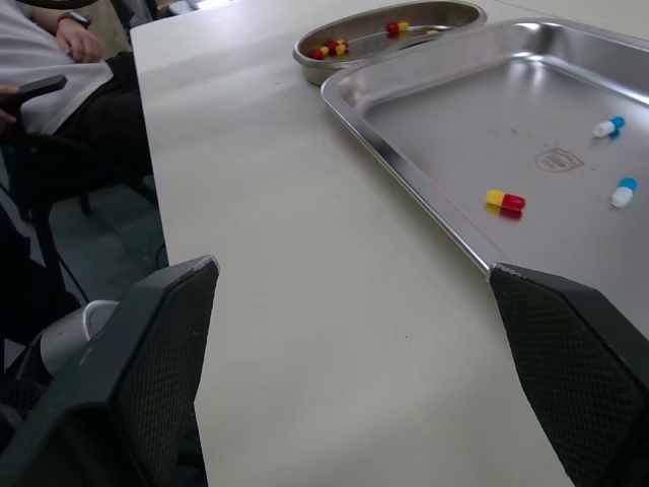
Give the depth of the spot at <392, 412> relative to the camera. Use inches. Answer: Maybe 5.7 in.
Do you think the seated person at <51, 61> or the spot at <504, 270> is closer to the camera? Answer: That would be the spot at <504, 270>.
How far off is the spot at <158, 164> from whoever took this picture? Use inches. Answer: It's 11.4 in away.
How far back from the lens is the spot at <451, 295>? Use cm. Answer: The depth is 17.4 cm.
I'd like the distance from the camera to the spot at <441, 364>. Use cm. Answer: 15.3 cm.
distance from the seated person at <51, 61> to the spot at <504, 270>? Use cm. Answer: About 117.6 cm apart.
